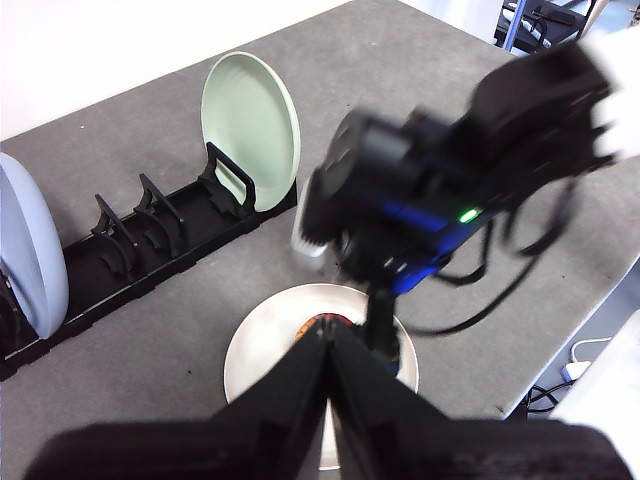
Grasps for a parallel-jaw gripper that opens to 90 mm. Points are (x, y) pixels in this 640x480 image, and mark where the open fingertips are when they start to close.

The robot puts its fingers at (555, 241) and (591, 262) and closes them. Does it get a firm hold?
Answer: No

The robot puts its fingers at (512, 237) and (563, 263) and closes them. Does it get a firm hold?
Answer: Yes

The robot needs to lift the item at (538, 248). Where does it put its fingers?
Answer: [[513, 267], [534, 280]]

